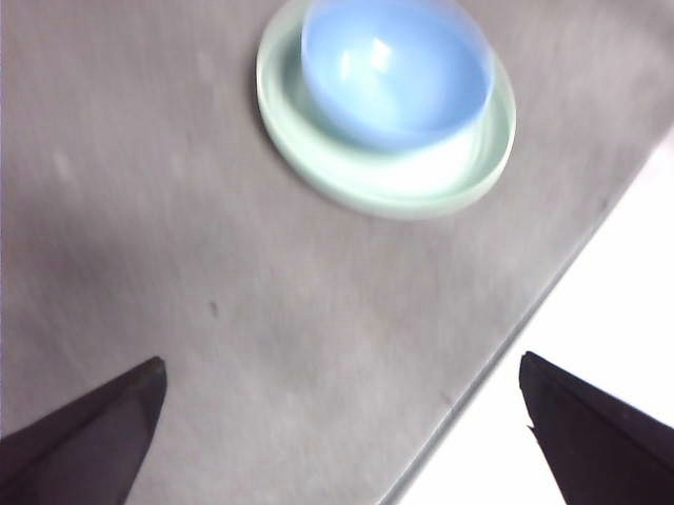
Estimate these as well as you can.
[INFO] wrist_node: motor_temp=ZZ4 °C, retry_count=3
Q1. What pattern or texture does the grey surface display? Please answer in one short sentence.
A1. The grey surface has a mottled, blotchy appearance.

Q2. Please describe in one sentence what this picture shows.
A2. A blue bowl rests on a pale green plate on a grey surface, with two dark gripper fingers visible at the lower corners.

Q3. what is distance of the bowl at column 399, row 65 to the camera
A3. 38.0 centimetres.

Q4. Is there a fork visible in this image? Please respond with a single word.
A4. No

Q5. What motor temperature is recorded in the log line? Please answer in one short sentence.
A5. The recorded motor temperature is ZZ4 °C.

